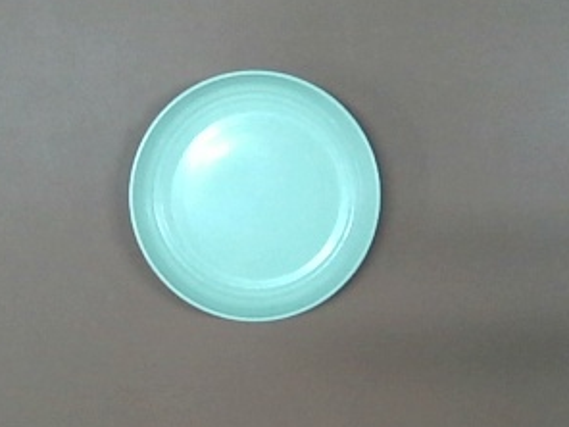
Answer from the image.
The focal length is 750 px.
Operator: Does a 10 in opening suffice to grasp the mint-green plate across its width? Yes or no?
Robot: yes
Operator: What depth does the camera see the mint-green plate at in inches? No need to be exact. Reply in plain English.
Robot: The camera is 24 in from the mint-green plate.
